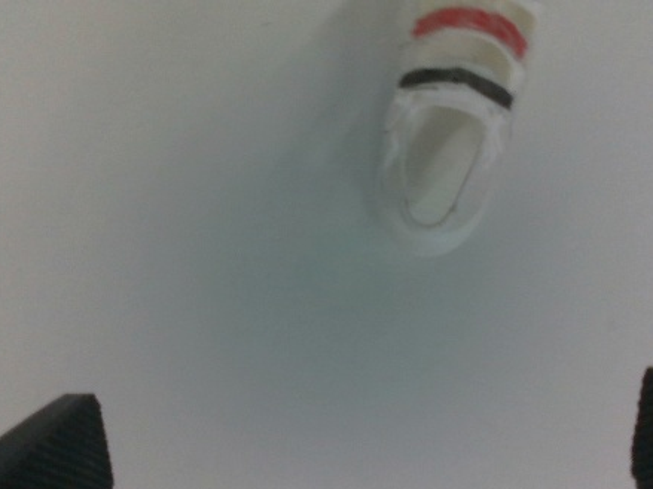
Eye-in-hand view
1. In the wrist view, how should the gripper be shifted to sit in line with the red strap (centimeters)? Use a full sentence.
Centering the claw on the red strap means moving it 4.4cm right and 6.4cm up.
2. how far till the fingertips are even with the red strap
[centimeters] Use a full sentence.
For the fingertips to be even with the red strap, the arm must advance 13.9cm.
